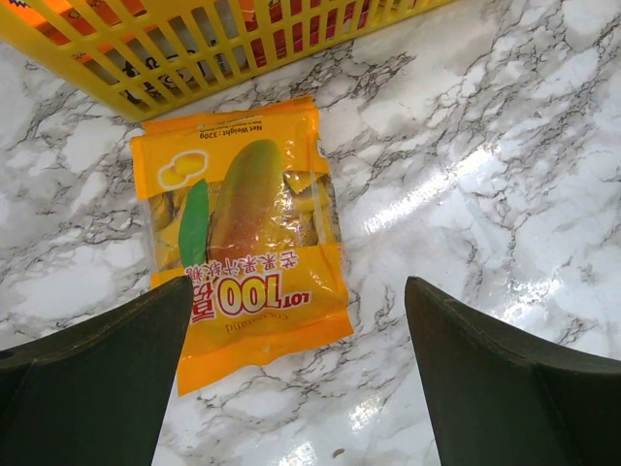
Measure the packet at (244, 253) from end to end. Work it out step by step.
True span ≈ 17.6 cm
Edges: (222, 114), (263, 364)
Span in pixels = √((263 - 222)² + (364 - 114)²) = 253 px
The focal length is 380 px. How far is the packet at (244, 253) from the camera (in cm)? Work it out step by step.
Depth = focal length · true span / span in pixels = 380 · 17.6 / 253 = 26.4 cm
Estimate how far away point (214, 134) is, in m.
0.252
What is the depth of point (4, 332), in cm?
30.1
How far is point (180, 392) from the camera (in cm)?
25.4
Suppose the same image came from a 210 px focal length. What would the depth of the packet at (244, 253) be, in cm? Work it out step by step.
Depth = focal length · true span / span in pixels = 210 · 17.6 / 253 = 14.6 cm
